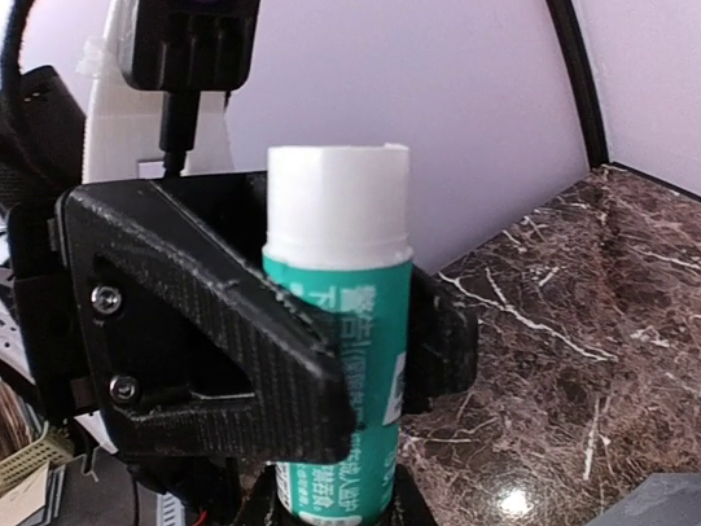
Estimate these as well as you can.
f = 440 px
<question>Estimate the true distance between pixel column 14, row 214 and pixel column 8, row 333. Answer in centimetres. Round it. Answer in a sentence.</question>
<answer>Measured in 3D, the distance from pixel column 14, row 214 to pixel column 8, row 333 is 35 cm.</answer>
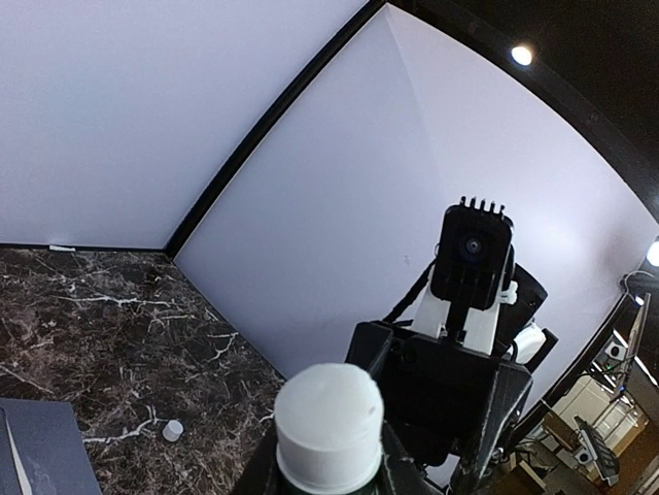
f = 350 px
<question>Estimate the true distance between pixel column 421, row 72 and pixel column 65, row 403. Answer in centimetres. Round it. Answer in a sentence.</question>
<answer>Measured in 3D, the distance from pixel column 421, row 72 to pixel column 65, row 403 is 98 cm.</answer>
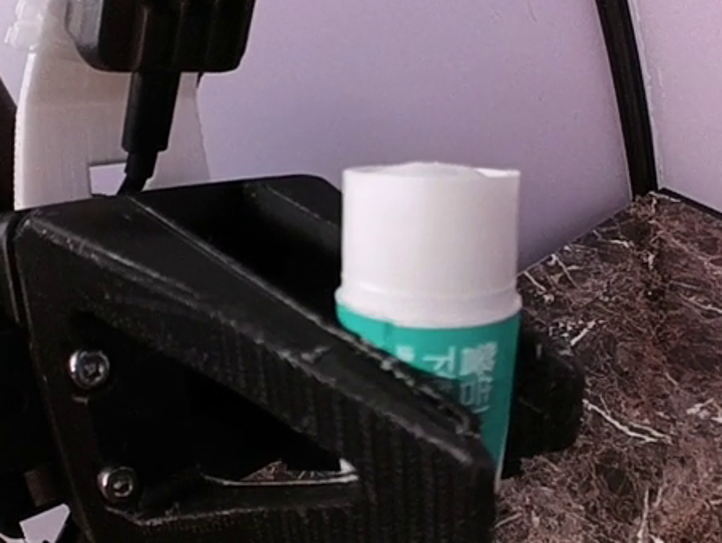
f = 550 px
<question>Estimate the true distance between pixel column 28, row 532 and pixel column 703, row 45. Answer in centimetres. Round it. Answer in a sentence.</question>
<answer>Measured in 3D, the distance from pixel column 28, row 532 to pixel column 703, row 45 is 79 cm.</answer>
